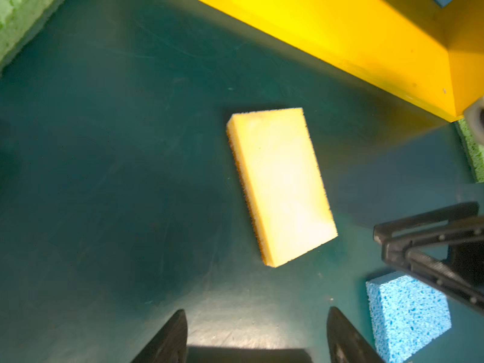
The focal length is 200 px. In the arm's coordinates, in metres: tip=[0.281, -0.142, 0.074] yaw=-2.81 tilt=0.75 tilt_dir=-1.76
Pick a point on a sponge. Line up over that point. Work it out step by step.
Sponge: pixel (282, 185)
Going straight down, the gripper lands at: (216, 285)
Gap right in the picture ≈ 0.044 m
Gap up in the picture ≈ 0.070 m
Picture right, in the arm's axes = (cos(yaw), sin(yaw)) = (cos(-2.81), sin(-2.81)) = (-0.946, -0.326)
Picture up, in the arm's axes = (-sin(yaw), cos(yaw)) = (0.326, -0.946)
Move = gap right × picture right + gap up × picture up = 0.044 × (-0.946, -0.326) + 0.070 × (0.326, -0.946) = (-0.019, -0.081) m
Target = tip + move = (0.281, -0.142) + (-0.019, -0.081) = (0.262, -0.223) m
Distance to move = √((-0.019)² + (-0.081)²) = 0.083 m
Already lined up (within 0.02 m)? 0.083 ≥ 0.02, so no
